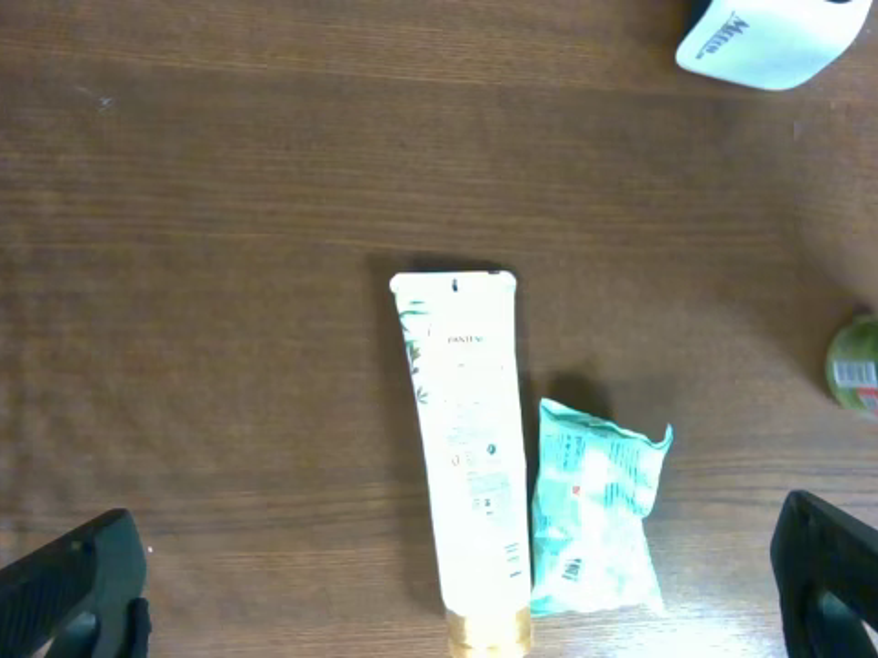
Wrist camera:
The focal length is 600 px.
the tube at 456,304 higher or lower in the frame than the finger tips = higher
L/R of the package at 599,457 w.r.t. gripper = right
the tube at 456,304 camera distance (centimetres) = 34.0
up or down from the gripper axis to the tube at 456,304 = down
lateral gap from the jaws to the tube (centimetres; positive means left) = -0.7
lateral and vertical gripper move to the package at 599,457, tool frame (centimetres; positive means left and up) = [-8.6, -13.7]
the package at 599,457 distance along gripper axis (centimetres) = 19.4
